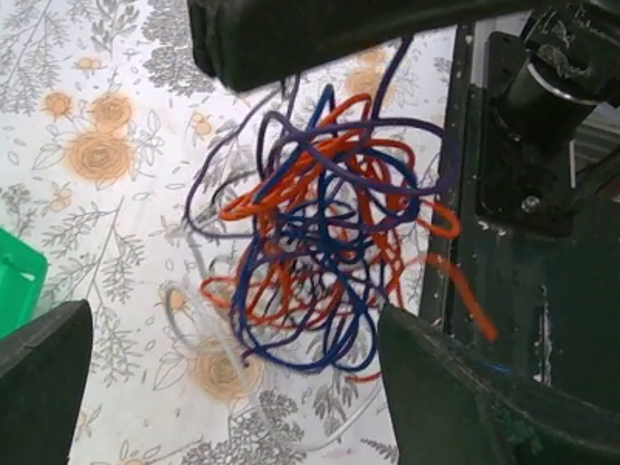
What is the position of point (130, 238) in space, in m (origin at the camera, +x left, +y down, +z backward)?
(0.115, 0.004, -0.380)

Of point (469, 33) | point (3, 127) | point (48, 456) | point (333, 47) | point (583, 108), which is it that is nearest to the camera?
point (333, 47)

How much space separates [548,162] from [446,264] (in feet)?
0.43

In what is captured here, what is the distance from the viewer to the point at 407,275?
41.5cm

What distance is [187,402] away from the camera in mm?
337

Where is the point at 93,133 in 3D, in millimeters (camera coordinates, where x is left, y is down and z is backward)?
(152, -70, -415)

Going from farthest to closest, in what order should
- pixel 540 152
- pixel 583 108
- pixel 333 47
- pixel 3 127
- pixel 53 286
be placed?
1. pixel 540 152
2. pixel 583 108
3. pixel 3 127
4. pixel 53 286
5. pixel 333 47

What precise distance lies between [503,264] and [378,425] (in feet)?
0.50

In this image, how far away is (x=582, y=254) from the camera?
0.46 metres

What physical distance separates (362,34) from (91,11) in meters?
0.45

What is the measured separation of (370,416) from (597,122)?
0.33 m

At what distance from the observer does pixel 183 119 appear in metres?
0.44

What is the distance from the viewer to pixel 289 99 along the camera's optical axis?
18.31 inches

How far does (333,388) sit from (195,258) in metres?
0.12

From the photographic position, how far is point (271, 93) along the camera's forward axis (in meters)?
0.47

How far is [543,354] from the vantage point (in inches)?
16.03

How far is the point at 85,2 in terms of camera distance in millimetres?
478

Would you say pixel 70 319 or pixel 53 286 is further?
pixel 53 286

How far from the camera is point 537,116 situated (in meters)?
0.47

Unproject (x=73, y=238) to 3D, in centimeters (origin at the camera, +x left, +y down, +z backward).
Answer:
(15.0, 0.4, -37.1)

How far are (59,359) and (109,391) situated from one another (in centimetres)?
22.9

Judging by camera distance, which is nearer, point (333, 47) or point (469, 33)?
point (333, 47)
